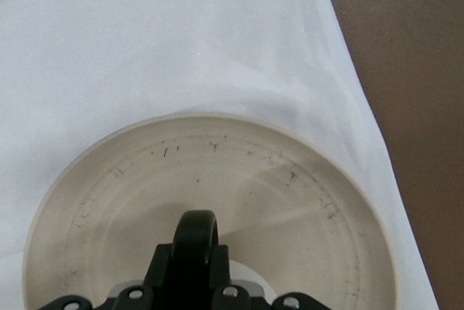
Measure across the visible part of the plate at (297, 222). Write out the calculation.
Physical span ~ 21.9 cm
Edge pixels: (40, 205), (384, 234)
Span in pixels = sqrt((384 - 40)**2 + (234 - 205)**2) = 345 px
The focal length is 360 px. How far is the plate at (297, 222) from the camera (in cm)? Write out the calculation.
Distance = focal length * physical span / span in pixels = 360 * 21.9 / 345 = 22.9 cm
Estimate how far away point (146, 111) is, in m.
0.231
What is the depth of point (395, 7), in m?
0.210
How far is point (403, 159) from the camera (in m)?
0.222
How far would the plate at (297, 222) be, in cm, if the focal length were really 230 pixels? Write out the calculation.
Distance = focal length * physical span / span in pixels = 230 * 21.9 / 345 = 14.6 cm
